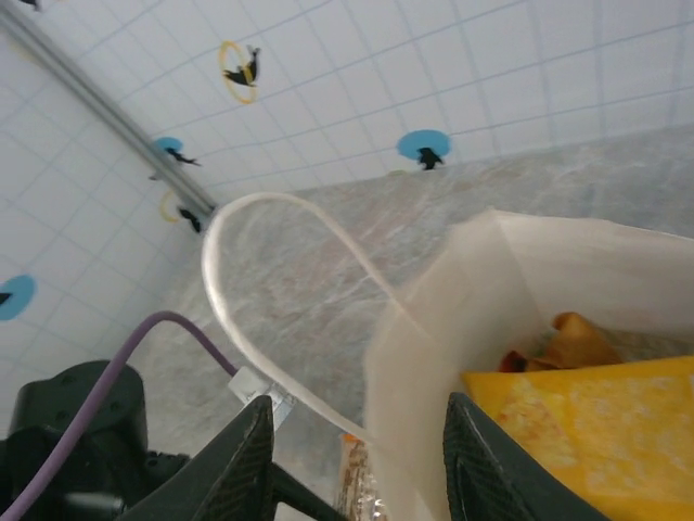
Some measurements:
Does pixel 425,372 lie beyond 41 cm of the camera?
no

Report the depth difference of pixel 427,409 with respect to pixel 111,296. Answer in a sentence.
That's about -60.9 cm.

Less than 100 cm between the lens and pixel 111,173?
yes

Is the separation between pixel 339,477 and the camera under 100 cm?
yes

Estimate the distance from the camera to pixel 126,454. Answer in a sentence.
Pixel 126,454 sits about 25.5 cm away.

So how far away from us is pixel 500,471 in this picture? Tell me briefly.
Around 6.2 cm.

